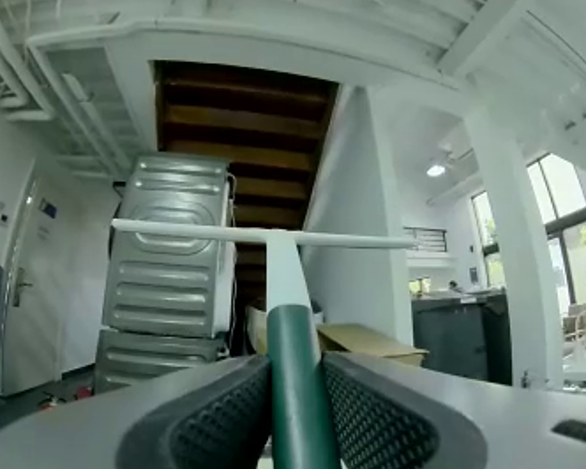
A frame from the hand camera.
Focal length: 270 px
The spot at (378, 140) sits 146.2 cm from the camera.
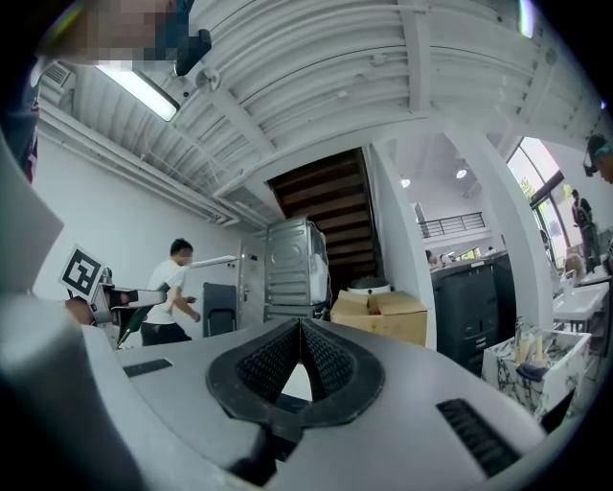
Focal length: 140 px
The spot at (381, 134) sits 115.2 cm from the camera.
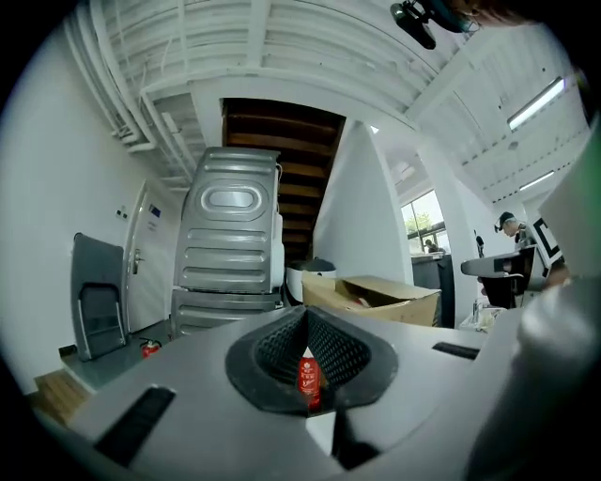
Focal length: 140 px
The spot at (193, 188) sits 63.2 cm from the camera.
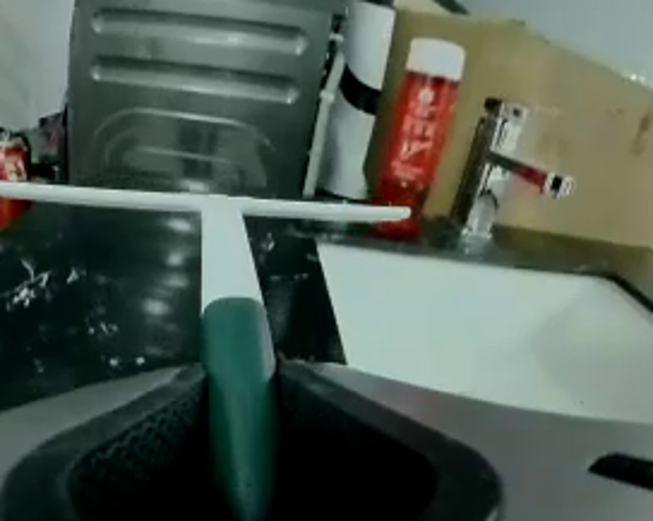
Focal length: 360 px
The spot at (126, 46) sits 52.2 cm from the camera.
